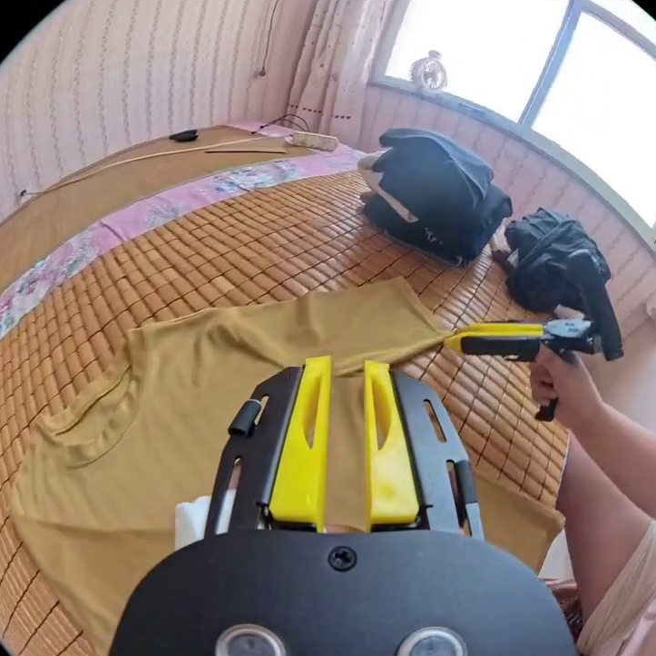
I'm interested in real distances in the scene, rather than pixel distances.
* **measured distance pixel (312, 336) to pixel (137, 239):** 41.7 centimeters.
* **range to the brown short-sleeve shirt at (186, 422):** 23.4 centimeters.
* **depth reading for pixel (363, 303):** 38.3 centimeters.
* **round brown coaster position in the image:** No round brown coaster visible.
